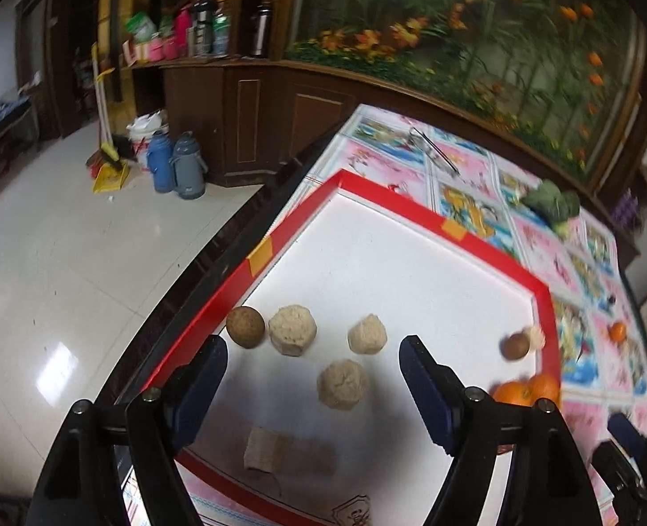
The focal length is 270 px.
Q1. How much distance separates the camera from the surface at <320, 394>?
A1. about 13.5 cm

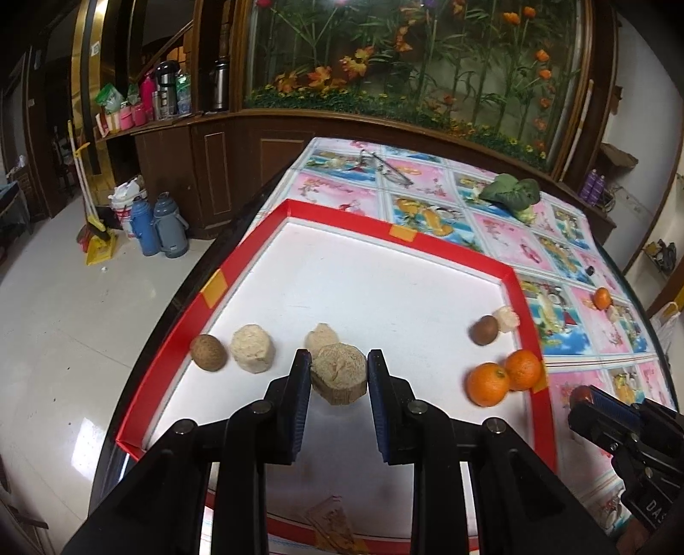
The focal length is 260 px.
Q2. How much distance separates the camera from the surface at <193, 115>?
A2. about 95.1 cm

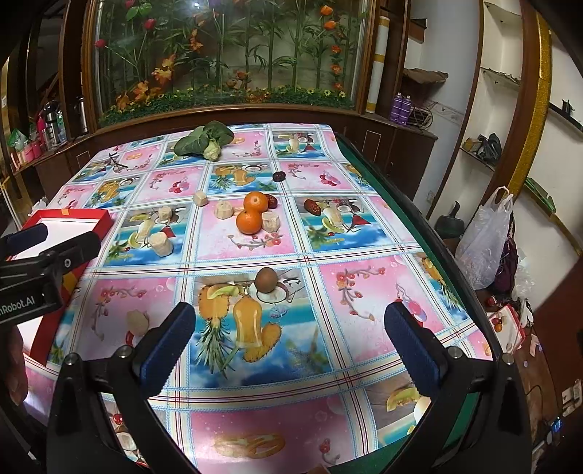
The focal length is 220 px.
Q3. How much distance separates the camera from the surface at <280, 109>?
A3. about 110.7 cm

